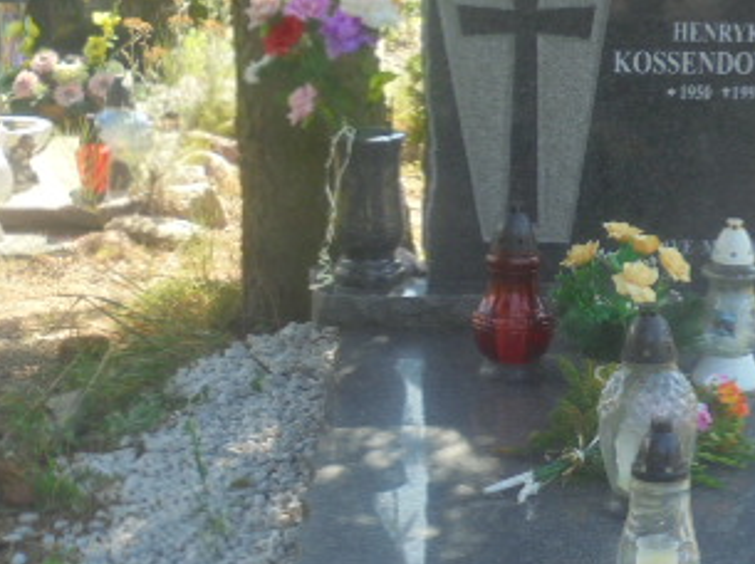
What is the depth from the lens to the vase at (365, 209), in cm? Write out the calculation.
Opposite edges: (371, 130), (371, 291)
True span across the view ≈ 32.1 cm
Span in the image = 291 - 130 = 161 px
Focal length ≈ 1960 px
Depth = focal length · true span / span in the image = 1960 · 32.1 / 161 = 390.8 cm
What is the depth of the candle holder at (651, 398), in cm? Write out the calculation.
Opposite edges: (648, 305), (687, 463)
True span across the view ≈ 24.9 cm
Span in the image = √((687 - 648)² + (463 - 305)²) = 163 px
Depth = focal length · true span / span in the image = 1960 · 24.9 / 163 = 299.4 cm
